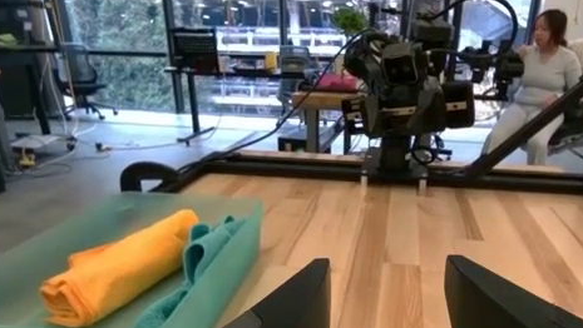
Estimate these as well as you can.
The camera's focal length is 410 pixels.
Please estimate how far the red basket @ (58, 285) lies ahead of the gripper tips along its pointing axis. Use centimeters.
Not in view.
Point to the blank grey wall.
No blank grey wall in this image.
